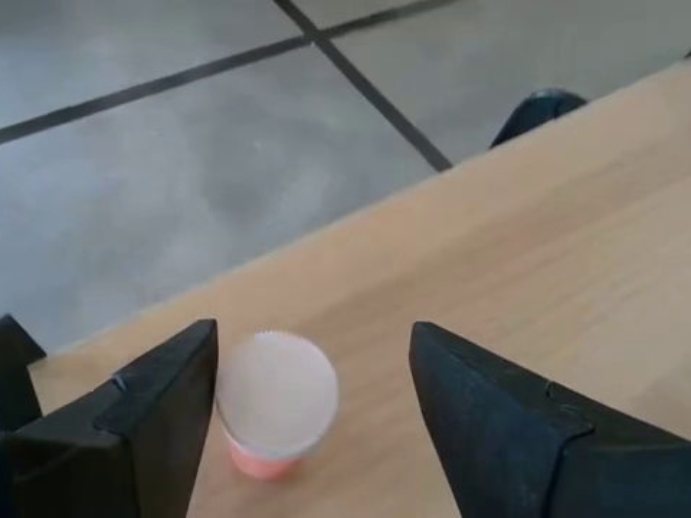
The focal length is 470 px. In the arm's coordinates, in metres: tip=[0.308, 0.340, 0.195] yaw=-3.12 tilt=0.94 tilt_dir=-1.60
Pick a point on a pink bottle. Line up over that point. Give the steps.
Pink bottle: at (275, 403)
Where the gripper would land: (323, 344)
Offset right in the image ~ -0.011 m
Offset up in the image ~ -0.016 m
Image right, in the arm's axes = (cos(yaw), sin(yaw)) = (cos(-3.12), sin(-3.12)) = (-1.000, -0.022)
Image up, in the arm's axes = (-sin(yaw), cos(yaw)) = (0.022, -1.000)
Move = offset right * image right + offset up * image up = -0.011 * (-1.000, -0.022) + (-0.016) * (0.022, -1.000) = (0.011, 0.016) m
Target = tip + move = (0.308, 0.340) + (0.011, 0.016) = (0.319, 0.356) m
Distance to move = sqrt(0.011**2 + 0.016**2) = 0.019 m
Already lined up (within 0.02 m)? 0.019 < 0.02, so yes
